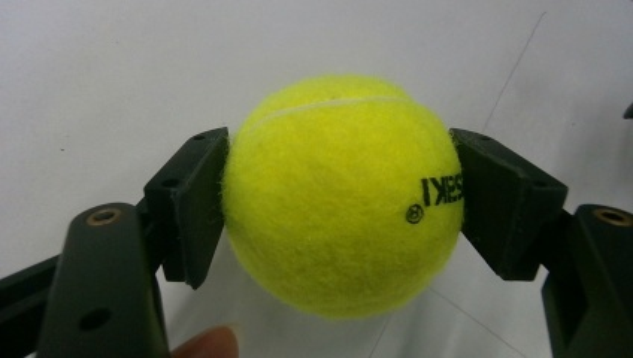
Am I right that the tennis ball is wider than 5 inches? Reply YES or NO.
NO
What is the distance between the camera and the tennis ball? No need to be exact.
3 inches
